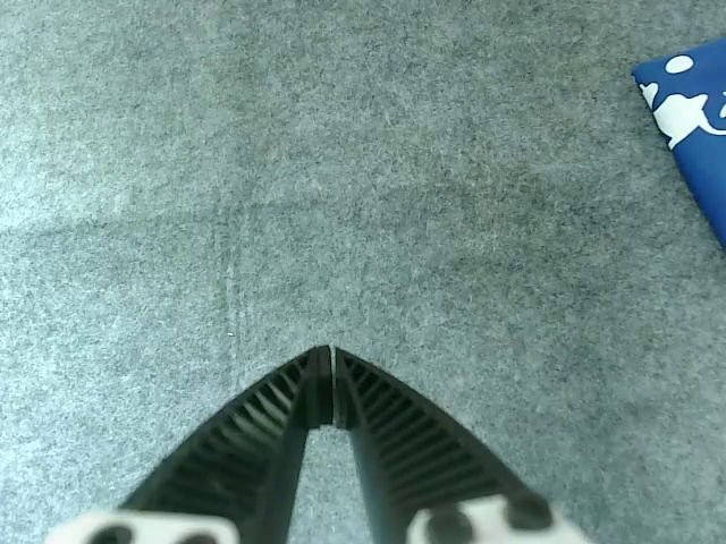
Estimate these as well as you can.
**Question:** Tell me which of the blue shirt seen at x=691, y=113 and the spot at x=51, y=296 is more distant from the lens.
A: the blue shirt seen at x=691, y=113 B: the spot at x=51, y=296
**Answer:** B

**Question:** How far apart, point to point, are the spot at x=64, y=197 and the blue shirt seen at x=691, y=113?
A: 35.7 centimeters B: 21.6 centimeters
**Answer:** A

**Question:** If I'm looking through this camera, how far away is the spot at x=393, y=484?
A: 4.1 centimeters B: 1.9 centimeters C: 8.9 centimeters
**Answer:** C

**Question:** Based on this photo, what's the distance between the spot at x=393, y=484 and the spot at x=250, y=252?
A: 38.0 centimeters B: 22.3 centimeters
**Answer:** B

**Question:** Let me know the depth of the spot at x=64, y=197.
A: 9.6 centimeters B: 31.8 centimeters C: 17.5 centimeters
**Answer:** B

